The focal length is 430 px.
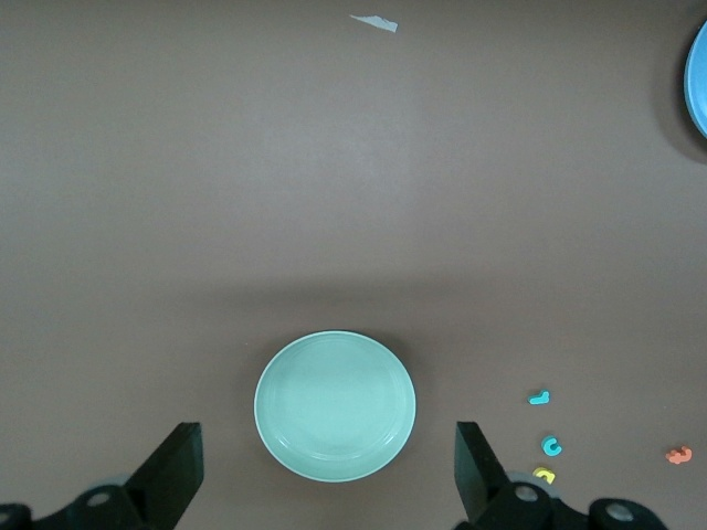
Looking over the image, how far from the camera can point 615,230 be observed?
1.729 feet

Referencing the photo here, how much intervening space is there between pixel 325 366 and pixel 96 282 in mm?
298

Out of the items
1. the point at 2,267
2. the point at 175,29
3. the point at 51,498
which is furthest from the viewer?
the point at 51,498

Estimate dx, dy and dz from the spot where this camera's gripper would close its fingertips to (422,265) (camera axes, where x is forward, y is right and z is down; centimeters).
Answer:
(36.3, 9.1, -6.8)

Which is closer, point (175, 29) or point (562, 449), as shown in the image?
point (175, 29)

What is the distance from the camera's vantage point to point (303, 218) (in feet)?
1.685

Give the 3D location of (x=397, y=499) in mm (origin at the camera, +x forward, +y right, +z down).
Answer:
(574, 54, 310)

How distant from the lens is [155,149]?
1.629 feet

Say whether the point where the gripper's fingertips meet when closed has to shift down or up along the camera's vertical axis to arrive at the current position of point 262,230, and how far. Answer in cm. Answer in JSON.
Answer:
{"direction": "up", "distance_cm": 11.0}

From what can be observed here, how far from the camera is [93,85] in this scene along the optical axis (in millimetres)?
484

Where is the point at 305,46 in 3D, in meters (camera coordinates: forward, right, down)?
(0.485, -0.059, -0.254)

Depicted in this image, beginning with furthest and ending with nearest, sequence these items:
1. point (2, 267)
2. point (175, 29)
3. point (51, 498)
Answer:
point (51, 498) → point (2, 267) → point (175, 29)

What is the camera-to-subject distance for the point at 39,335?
20.68 inches

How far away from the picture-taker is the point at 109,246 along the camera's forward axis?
51.2 cm

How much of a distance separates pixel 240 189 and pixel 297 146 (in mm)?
85

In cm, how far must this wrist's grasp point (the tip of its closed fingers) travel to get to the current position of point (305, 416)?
40.7

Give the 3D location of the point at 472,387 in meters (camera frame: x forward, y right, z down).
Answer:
(0.552, 0.149, 0.152)

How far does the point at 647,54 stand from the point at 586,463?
0.520m

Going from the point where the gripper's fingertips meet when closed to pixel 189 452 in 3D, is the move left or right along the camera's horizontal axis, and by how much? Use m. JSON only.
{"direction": "left", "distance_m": 0.044}

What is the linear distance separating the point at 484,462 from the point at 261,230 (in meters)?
0.434

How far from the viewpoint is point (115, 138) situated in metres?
0.493

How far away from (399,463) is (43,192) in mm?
554

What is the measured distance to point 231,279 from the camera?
52.3cm

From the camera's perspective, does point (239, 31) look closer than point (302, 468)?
Yes

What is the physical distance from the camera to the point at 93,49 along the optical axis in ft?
1.569

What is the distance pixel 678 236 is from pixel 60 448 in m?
0.832

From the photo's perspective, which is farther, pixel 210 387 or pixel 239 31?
pixel 210 387
